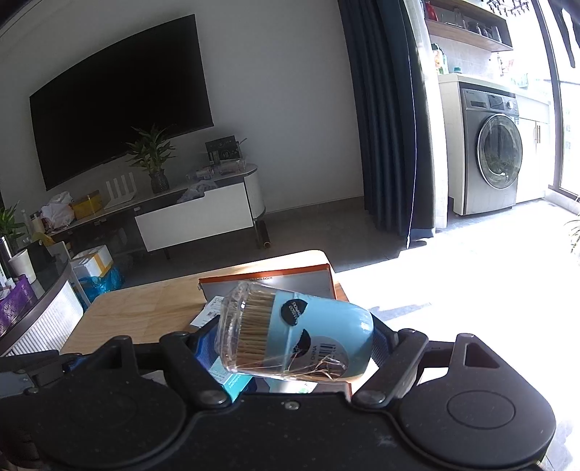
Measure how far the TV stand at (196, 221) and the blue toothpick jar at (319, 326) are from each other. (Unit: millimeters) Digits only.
1262
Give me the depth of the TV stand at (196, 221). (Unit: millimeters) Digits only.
1261
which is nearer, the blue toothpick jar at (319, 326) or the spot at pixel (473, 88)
blue toothpick jar at (319, 326)
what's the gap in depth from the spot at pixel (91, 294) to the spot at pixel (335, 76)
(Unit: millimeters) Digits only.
240
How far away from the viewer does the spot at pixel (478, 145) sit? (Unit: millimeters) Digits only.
1219
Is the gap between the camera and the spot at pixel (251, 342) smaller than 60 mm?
no
